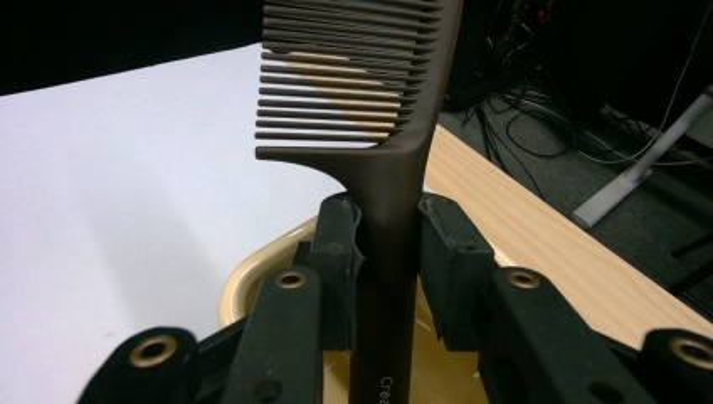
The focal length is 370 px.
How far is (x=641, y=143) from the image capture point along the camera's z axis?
1.521 m

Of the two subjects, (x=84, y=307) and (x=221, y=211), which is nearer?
(x=84, y=307)

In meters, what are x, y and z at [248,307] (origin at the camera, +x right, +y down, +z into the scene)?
(-0.030, 0.029, 0.101)

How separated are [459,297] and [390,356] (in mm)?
35

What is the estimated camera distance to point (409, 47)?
9.6 cm

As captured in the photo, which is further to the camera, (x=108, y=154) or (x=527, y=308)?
(x=108, y=154)

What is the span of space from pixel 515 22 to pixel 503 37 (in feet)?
0.227

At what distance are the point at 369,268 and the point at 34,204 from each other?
25.5 centimetres

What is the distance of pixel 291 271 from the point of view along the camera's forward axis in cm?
7.4

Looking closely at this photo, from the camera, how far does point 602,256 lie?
295 mm

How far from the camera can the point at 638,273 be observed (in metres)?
0.288

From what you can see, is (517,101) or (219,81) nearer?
(219,81)

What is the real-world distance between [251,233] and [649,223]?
58.83 inches

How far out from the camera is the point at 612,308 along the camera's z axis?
263 mm

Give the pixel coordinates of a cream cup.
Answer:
(253, 281)

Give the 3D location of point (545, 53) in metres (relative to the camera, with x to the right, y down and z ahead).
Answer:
(0.848, -0.665, 1.612)

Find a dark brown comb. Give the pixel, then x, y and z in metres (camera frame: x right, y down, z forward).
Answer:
[370,127], at (0.004, -0.020, 0.098)

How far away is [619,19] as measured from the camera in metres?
1.188

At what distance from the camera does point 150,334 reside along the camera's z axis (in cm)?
6.1
